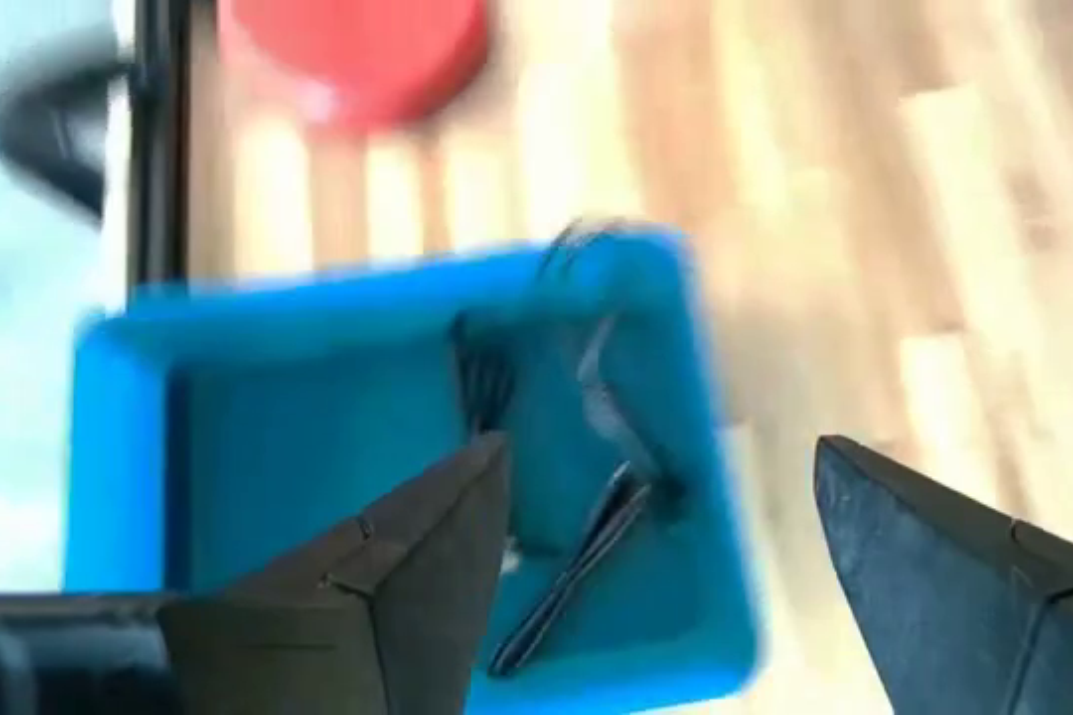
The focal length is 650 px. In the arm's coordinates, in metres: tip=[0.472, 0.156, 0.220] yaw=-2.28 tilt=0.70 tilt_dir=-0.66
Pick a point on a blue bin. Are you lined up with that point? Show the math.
Blue bin: pixel (267, 406)
Spot straight below the gripper: (659, 554)
Offset right in the image ≈ -0.193 m
Offset up in the image ≈ 0.069 m
Image right, in the arm's axes = (cos(yaw), sin(yaw)) = (cos(-2.28), sin(-2.28)) = (-0.651, -0.759)
Image up, in the arm's axes = (-sin(yaw), cos(yaw)) = (0.759, -0.651)
Move = offset right × image right + offset up × image up = -0.193 × (-0.651, -0.759) + 0.069 × (0.759, -0.651) = (0.178, 0.102) m
Target = tip + move = (0.472, 0.156) + (0.178, 0.102) = (0.650, 0.258) m
Distance to move = √(0.178² + 0.102²) = 0.205 m
Lined up (within 0.02 m)? 0.205 ≥ 0.02, so no
